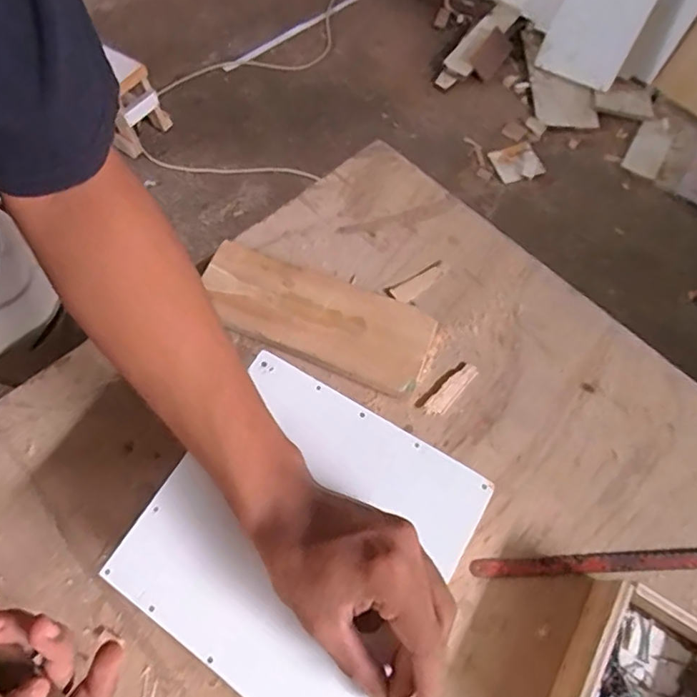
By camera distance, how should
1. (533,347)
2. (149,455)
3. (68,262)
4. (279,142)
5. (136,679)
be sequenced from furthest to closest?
(279,142) > (533,347) > (149,455) > (136,679) > (68,262)

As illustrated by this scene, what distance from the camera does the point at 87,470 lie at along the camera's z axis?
1.481ft

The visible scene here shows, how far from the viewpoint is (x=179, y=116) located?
5.070ft

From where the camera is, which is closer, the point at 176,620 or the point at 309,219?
the point at 176,620

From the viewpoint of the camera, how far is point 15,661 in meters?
0.285

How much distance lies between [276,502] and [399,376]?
0.185m

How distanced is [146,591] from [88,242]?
0.225 metres

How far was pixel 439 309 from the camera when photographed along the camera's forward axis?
1.706ft

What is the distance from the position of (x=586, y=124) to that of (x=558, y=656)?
1.613 meters

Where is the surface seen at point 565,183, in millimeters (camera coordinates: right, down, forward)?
(639, -491, 1595)

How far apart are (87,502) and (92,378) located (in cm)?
10.9

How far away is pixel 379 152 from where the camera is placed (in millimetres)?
602

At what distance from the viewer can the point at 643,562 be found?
43.9 cm

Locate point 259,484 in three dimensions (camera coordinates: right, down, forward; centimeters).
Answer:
(-5.4, 8.1, 32.4)

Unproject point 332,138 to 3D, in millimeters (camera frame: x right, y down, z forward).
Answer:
(-51, -632, 1569)

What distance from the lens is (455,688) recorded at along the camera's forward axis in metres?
0.403

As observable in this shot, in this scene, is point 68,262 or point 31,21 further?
point 68,262

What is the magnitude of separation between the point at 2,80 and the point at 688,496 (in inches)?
22.08

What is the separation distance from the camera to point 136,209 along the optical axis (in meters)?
0.319

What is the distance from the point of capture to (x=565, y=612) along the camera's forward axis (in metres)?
0.421

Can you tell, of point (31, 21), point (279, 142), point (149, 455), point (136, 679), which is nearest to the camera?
point (31, 21)

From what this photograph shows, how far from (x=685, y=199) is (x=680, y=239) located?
10.9 centimetres

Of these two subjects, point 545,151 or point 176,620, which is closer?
point 176,620
